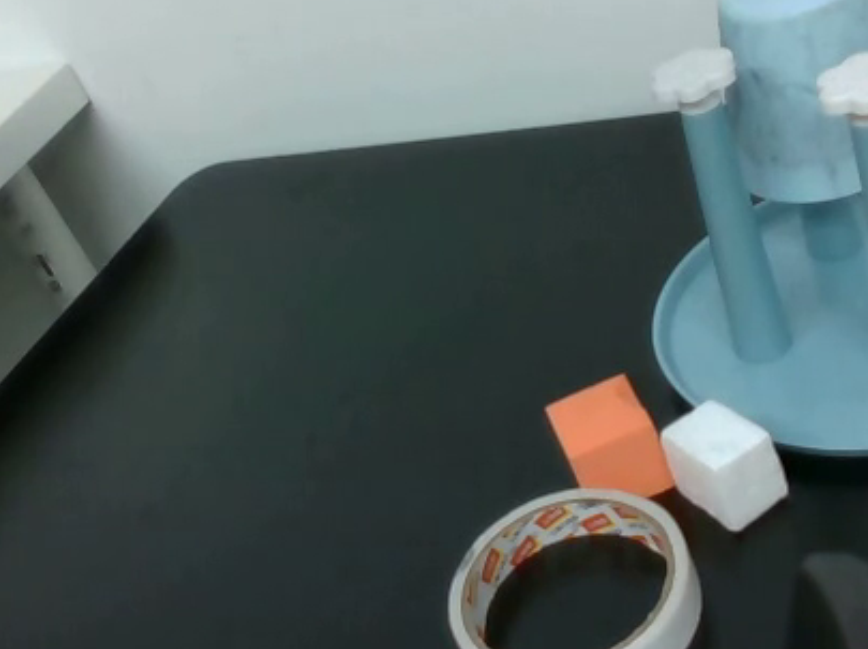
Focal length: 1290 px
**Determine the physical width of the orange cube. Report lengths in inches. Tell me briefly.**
1.3 inches or so.

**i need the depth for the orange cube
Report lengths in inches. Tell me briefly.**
Roughly 18.9 inches from the viewpoint.

